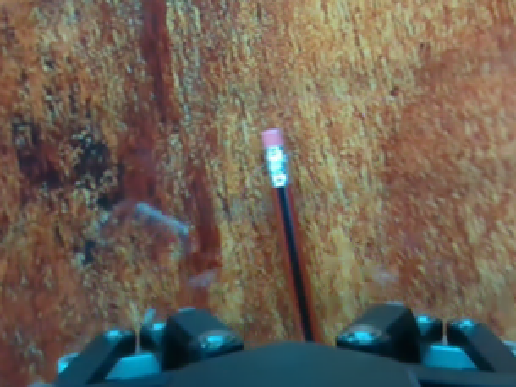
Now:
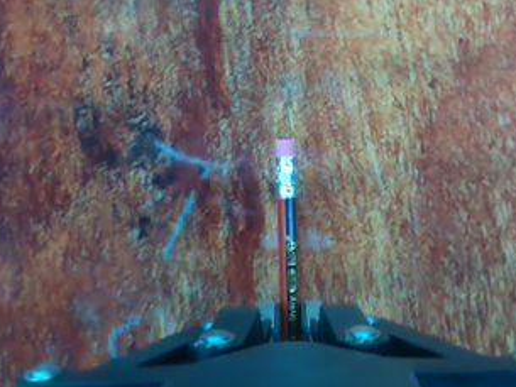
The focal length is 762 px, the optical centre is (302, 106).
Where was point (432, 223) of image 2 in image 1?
[400, 241]
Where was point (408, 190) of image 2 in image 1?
[373, 205]
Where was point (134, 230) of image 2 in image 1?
[78, 255]
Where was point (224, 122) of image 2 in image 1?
[174, 136]
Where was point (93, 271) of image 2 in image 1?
[35, 300]
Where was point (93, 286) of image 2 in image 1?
[35, 317]
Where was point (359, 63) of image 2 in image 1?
[316, 71]
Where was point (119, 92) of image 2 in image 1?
[60, 106]
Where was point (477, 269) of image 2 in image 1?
[451, 290]
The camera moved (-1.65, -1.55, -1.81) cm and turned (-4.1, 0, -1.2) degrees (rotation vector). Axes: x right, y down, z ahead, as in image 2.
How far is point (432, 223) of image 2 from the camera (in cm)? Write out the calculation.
In image 1: (400, 241)
Lens distortion: small
With the camera's turn undone = (400, 241) rotated by (4.1, 0, 1.2) degrees = (397, 187)
Shift in y = 187 - 223 = -36 px
Pixels from centre = 187 - 106 = 81 px
Depth = (focal length * move down - pixels from centre * move ahead) / shift = (762 * (-1.55) - 81 * (-1.81)) / (-36) = (-1181.1 - (-146.61)) / (-36) = -1034.49 / (-36) = 28.7 cm
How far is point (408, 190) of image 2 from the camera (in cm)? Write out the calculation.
In image 1: (373, 205)
Lens distortion: small
With the camera's turn undone = (373, 205) rotated by (4.1, 0, 1.2) degrees = (371, 151)
Shift in y = 151 - 190 = -39 px
Pixels from centre = 151 - 106 = 45 px
Depth = (focal length * move down - pixels from centre * move ahead) / shift = (762 * (-1.55) - 45 * (-1.81)) / (-39) = (-1181.1 - (-81.45)) / (-39) = -1099.65 / (-39) = 28.2 cm
